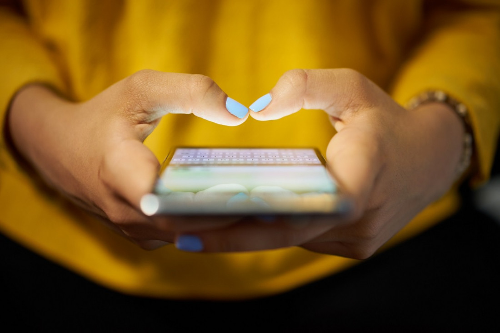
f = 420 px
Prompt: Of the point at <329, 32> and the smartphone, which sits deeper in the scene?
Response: The point at <329, 32>

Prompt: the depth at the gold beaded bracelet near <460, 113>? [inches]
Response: About 8.4 inches

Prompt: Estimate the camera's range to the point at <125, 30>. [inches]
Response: About 7.5 inches

